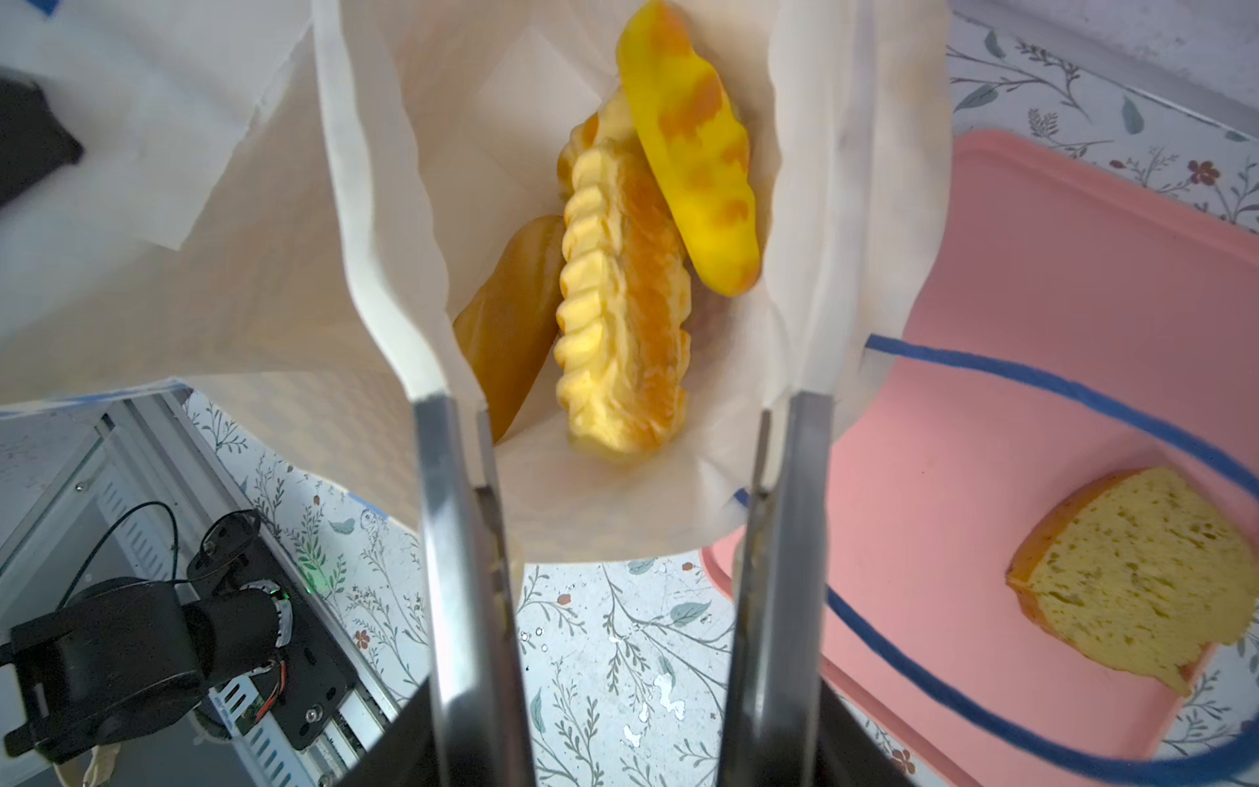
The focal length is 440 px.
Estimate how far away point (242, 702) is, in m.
0.387
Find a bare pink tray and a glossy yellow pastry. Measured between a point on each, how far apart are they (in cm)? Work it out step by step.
Bare pink tray: at (1086, 280), depth ≈ 30.7 cm
Glossy yellow pastry: at (692, 135), depth ≈ 19.0 cm
Offset in the image plane ≈ 29.5 cm
Depth offset = 30.7 − 19.0 = 11.7 cm
Straight-line distance = √(offset in the image plane² + depth offset²) = √(29.5² + 11.7²) = 31.7 cm
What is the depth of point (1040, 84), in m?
0.340
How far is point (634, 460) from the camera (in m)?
0.174
